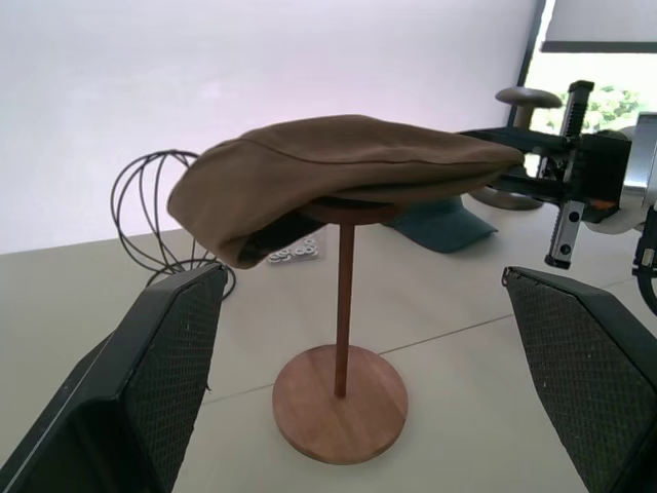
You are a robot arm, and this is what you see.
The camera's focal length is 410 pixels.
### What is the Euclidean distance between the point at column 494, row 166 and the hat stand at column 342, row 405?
27.8 cm

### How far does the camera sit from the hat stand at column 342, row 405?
40.3 cm

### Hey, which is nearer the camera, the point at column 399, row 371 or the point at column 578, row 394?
The point at column 578, row 394

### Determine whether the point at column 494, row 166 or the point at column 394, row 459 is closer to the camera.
The point at column 494, row 166

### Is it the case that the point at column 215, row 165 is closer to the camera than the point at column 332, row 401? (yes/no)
Yes

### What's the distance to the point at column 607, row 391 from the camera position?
6.8 cm

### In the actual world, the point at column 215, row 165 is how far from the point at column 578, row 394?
24.2 cm

